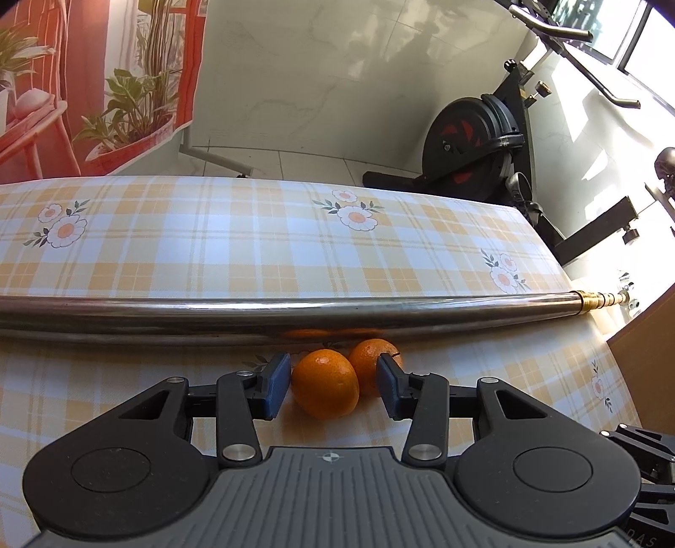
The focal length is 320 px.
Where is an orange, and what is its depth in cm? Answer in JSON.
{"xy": [324, 383], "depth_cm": 15.6}
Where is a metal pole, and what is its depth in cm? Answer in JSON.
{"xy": [230, 322], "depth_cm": 16.7}
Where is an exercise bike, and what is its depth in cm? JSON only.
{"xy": [476, 153], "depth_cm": 92.3}
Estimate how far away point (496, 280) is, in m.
0.30
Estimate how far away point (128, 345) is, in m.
0.16
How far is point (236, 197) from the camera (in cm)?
27.3
